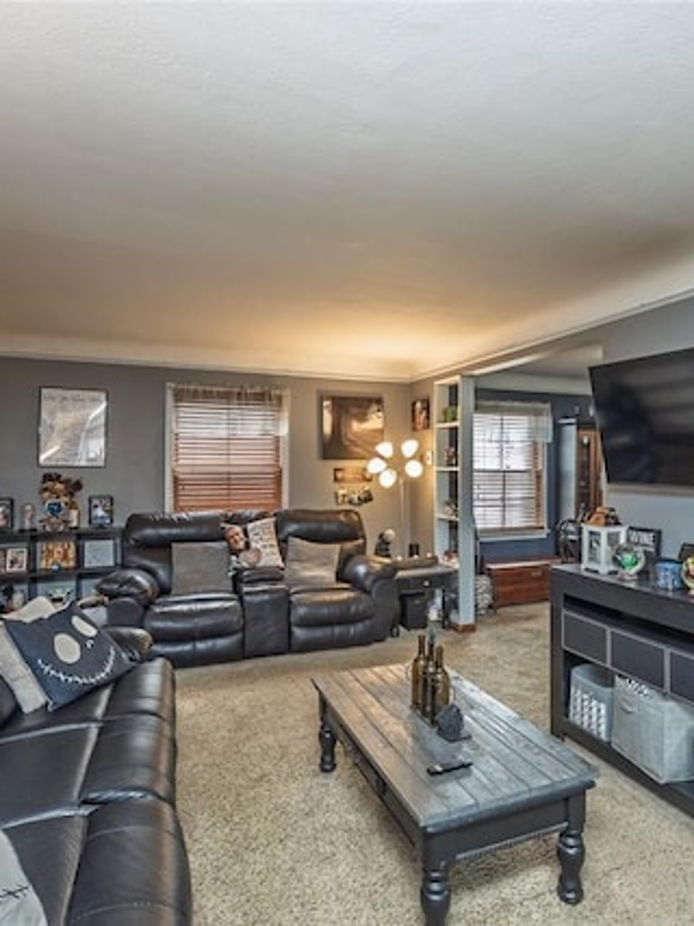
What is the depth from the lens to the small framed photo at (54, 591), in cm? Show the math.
Edge pixels: (35, 592), (78, 592)
Real size across the view ≈ 34.2 cm
Size in the image = 78 - 35 = 43 px
Focal length ≈ 610 px
Depth = focal length · real size / size in the image = 610 · 34.2 / 43 = 485.2 cm
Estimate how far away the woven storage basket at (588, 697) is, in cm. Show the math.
Edge pixels: (592, 664), (588, 733)
Real size across the view ≈ 34.2 cm
Size in the image = √((592 - 588)² + (733 - 664)²) = 69 px
Depth = focal length · real size / size in the image = 610 · 34.2 / 69 = 302.3 cm
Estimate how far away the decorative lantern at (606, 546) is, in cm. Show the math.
Edge pixels: (603, 525), (603, 574)
Real size across the view ≈ 25.5 cm
Size in the image = 574 - 525 = 49 px
Depth = focal length · real size / size in the image = 610 · 25.5 / 49 = 317.4 cm
